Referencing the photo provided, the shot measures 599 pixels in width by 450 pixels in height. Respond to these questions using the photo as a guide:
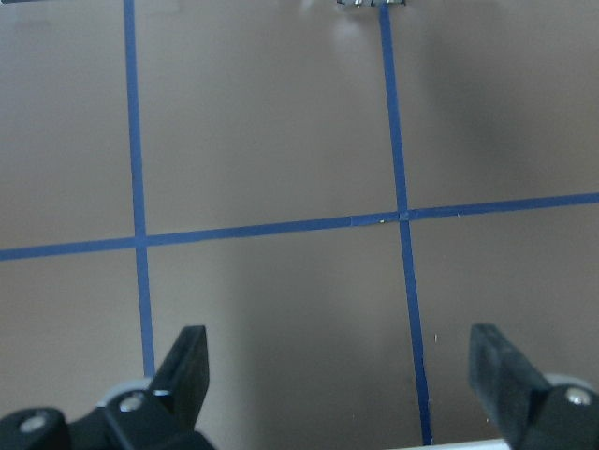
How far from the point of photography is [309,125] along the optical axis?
41.7 centimetres

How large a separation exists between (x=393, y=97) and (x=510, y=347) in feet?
1.108

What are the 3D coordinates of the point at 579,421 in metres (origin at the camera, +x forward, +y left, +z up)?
(0.089, -0.056, -0.040)

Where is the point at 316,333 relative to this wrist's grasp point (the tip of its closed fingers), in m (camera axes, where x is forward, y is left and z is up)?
(0.239, 0.003, -0.061)

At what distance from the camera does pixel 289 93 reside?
0.419 metres

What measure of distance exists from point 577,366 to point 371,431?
7.94 inches

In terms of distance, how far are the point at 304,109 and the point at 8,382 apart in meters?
0.361

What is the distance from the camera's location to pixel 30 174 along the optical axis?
0.400 meters

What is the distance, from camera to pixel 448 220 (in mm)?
414

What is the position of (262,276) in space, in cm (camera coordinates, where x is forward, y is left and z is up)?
(40.1, 4.1, -4.8)

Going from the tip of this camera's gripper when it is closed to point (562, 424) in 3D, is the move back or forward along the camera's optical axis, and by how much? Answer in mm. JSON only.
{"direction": "back", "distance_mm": 72}

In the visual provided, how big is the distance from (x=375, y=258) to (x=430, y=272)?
2.06 inches

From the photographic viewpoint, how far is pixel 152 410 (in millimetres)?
97

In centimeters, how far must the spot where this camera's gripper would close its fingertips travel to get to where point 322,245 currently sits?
24.8

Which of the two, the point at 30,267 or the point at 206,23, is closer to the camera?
the point at 30,267

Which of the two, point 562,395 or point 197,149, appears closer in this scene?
point 562,395

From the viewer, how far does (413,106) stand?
0.423 metres

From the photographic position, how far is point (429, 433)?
1.289ft

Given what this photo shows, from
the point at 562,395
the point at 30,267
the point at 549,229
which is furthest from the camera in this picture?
the point at 549,229

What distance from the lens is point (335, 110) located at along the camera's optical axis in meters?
0.419

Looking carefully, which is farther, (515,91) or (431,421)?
(515,91)

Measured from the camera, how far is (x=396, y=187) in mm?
415

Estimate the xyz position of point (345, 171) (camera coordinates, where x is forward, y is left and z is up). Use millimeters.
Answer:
(414, -37, 50)

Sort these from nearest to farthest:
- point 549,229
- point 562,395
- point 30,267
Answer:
point 562,395, point 30,267, point 549,229

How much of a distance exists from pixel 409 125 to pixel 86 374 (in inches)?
14.67

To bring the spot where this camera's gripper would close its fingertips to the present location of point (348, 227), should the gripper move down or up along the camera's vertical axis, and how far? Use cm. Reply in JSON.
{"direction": "up", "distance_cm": 3.5}

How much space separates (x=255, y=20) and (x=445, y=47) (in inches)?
7.42
